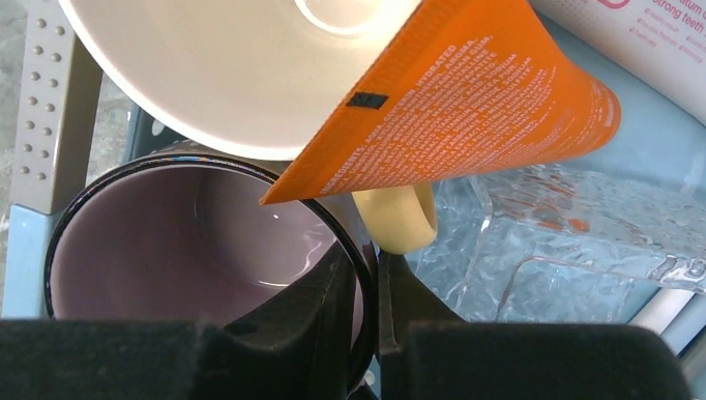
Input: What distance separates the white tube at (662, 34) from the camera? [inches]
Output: 5.6 inches
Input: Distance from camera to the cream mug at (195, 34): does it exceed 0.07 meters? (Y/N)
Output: Y
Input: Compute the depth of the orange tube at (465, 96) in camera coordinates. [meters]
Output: 0.070 meters
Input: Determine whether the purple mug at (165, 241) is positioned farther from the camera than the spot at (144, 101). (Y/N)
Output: Y
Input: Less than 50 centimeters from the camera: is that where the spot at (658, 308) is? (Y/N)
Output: Y
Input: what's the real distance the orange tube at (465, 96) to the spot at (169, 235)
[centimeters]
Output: 12.2 centimeters
